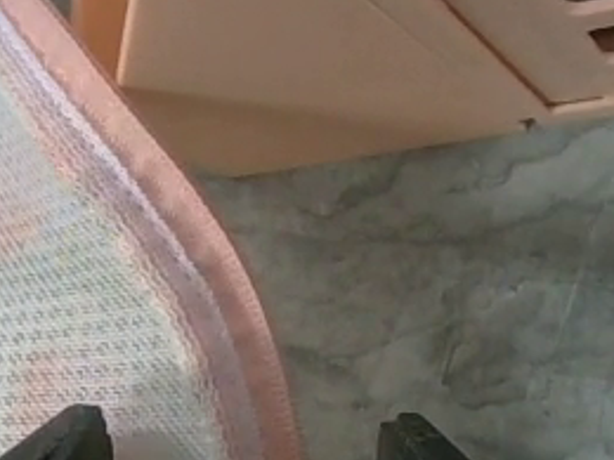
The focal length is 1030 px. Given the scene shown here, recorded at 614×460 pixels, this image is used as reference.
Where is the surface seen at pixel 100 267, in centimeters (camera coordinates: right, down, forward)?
(-2.9, 0.5, 14.4)

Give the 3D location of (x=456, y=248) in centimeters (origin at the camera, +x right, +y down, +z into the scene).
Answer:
(2.6, 0.4, 17.8)

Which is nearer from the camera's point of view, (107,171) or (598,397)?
(107,171)

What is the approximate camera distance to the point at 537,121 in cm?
17.0

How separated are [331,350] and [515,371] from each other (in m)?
0.034

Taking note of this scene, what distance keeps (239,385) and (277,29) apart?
0.045 metres

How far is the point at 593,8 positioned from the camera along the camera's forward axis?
0.432 feet

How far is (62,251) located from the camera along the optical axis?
15.0 cm

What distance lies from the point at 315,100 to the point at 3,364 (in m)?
0.062

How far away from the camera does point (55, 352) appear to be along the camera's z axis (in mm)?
148

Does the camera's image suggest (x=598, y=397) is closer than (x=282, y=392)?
No

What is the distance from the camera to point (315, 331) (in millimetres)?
188

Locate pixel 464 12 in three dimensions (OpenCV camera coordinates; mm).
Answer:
(19, -27, 130)

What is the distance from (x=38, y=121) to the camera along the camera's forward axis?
145 mm

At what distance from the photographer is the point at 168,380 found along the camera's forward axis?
135mm

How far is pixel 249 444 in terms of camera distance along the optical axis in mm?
131

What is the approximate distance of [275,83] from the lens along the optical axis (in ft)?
0.476

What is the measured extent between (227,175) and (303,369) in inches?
1.54

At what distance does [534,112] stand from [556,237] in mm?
21

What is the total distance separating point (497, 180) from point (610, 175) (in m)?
0.019
